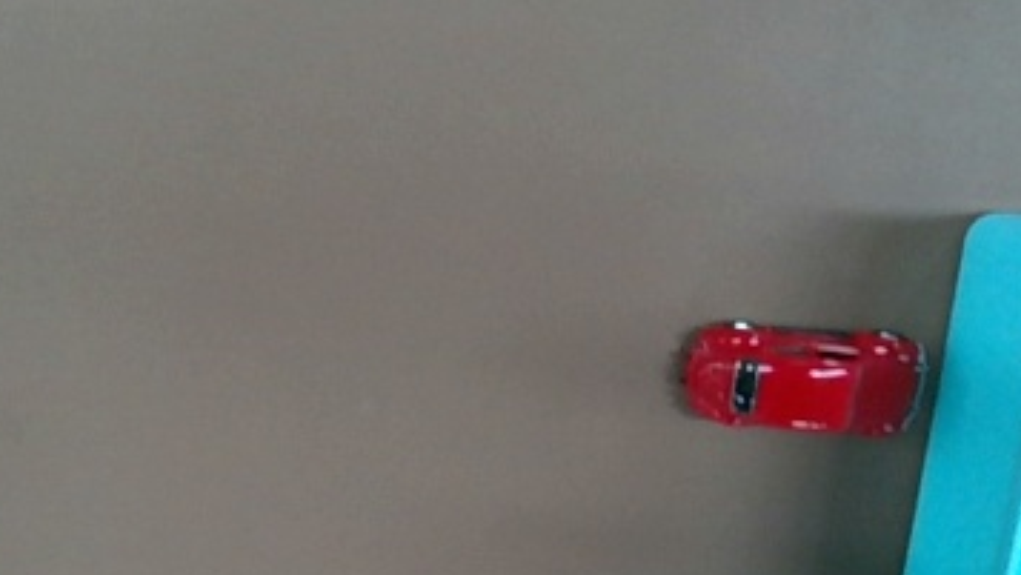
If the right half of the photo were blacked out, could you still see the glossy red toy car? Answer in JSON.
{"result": "no"}

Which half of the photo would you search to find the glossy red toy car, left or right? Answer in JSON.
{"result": "right"}

